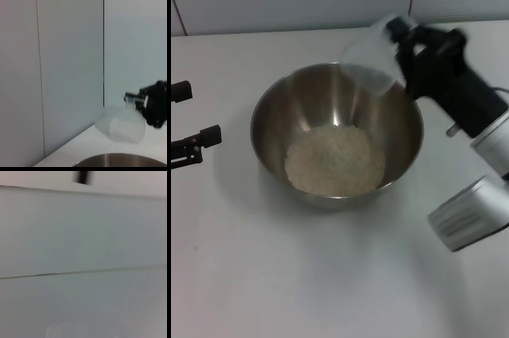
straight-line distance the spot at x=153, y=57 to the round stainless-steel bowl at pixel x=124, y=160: 49.0 cm
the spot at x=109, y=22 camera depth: 86.0 cm
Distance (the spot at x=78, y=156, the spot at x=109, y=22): 53.6 cm
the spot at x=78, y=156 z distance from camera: 61.3 cm
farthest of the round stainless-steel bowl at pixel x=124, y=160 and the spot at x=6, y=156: the spot at x=6, y=156
